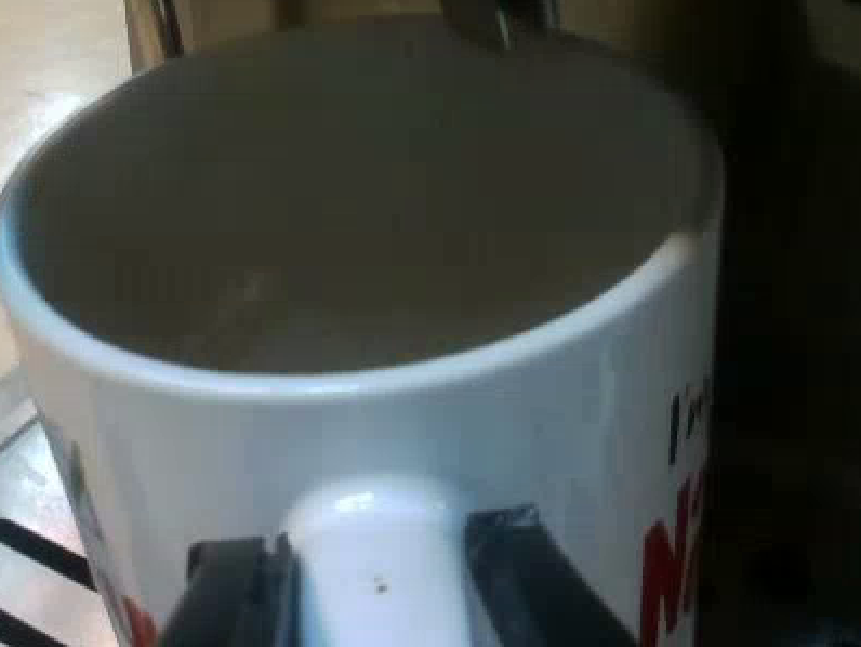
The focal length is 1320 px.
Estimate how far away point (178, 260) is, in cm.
17.9
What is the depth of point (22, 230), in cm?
14.8
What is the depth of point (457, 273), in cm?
18.8
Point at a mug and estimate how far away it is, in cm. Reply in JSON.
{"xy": [353, 284], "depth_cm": 19.2}
